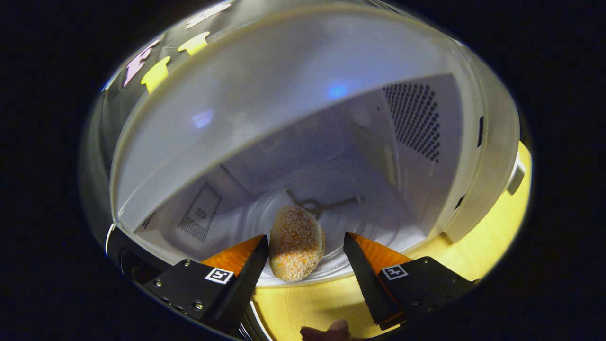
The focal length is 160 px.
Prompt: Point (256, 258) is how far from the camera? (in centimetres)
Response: 10.1 centimetres

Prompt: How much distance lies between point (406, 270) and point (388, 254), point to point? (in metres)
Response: 0.033 metres

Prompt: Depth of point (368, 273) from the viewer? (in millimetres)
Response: 71 millimetres

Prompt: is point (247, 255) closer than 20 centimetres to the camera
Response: yes

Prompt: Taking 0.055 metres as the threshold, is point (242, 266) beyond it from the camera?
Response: yes

